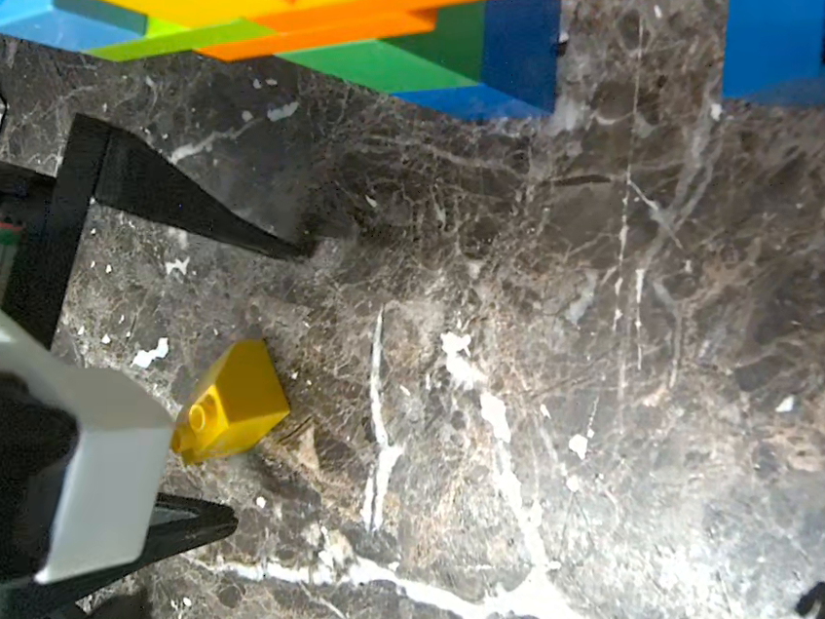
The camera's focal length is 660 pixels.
Q: In this image, is the yellow lego brick at (237, 407) narrower than 8 centimetres? Answer yes or no.
A: yes
Q: Next: overall length of the yellow lego brick at (237, 407). Answer in cm. Just the number.
A: 4.7
Q: Camera-to-yellow lego brick at (237, 407) range in cm? Just the number.
A: 24.6
